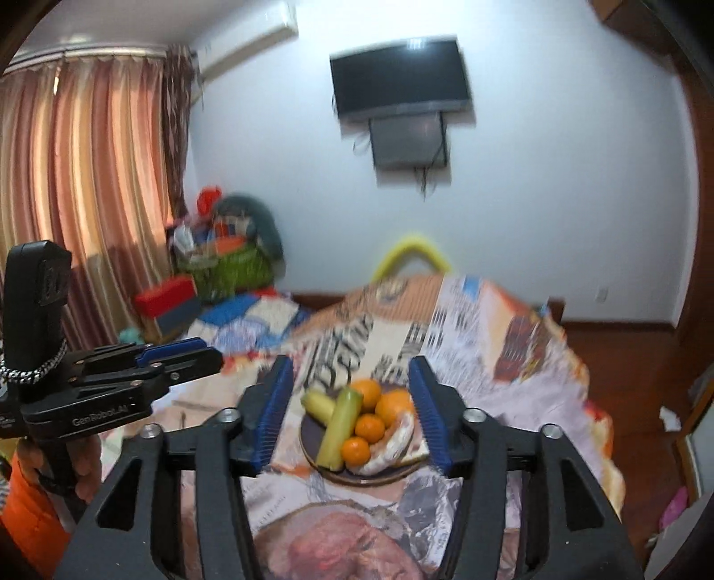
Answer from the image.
i need the depth for the dark plate seen at (313,455)
0.320 m
please estimate depth for the counter seen at (514,357)
0.480 m
Estimate the true distance between the counter seen at (514,357) and the dark plate seen at (313,455).
0.424 m
Please tell me the depth of point (399,265) as seen from the camera.
1.626 m
depth of point (274,119)
1.509 m
how far is point (379,100) from point (274,119) in real life
0.742 m
distance camera point (460,431)
0.072 m
